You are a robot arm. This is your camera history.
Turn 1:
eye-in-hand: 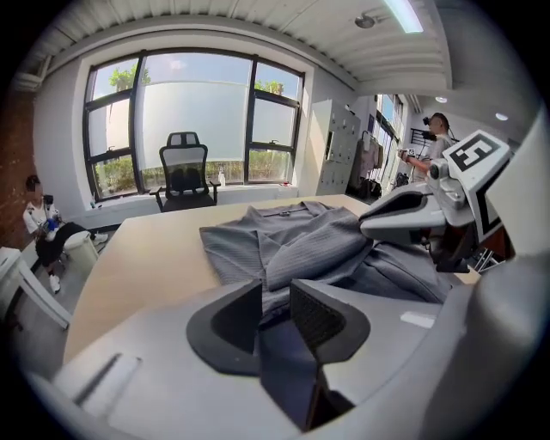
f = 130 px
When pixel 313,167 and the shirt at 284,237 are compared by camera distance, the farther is pixel 313,167.
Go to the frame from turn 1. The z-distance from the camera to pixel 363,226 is 5.6 inches.
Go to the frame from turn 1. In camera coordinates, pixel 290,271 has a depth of 6.3 inches.
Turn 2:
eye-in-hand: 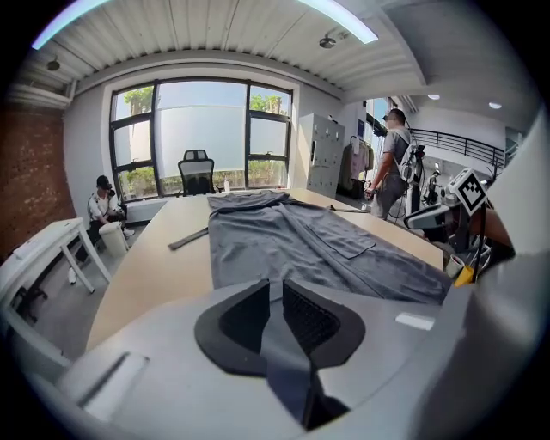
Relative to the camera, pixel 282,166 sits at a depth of 108.8 inches.
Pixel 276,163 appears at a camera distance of 105.9 inches.
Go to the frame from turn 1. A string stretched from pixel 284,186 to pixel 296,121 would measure 48.8 inches.
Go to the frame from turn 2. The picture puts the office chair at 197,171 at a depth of 65.2 inches.
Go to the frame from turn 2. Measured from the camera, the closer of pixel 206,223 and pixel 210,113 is pixel 206,223.
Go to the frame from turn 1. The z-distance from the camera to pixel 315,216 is 15.0 inches.
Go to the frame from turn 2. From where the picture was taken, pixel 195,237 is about 13.4 inches away.
